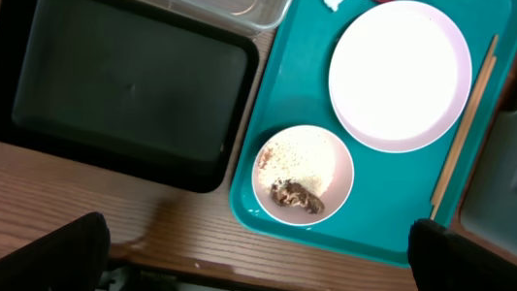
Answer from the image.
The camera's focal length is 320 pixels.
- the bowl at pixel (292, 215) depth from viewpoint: 38 centimetres
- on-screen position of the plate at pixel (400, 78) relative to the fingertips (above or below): above
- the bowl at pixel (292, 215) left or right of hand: right
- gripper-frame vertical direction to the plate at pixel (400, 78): down
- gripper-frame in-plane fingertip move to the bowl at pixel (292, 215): right 4 centimetres and down 20 centimetres
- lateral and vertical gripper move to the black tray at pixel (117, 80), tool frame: left 17 centimetres and down 5 centimetres
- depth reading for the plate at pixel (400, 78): 40 centimetres
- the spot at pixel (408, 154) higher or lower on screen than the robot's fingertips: higher
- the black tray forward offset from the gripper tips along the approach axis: 28 centimetres
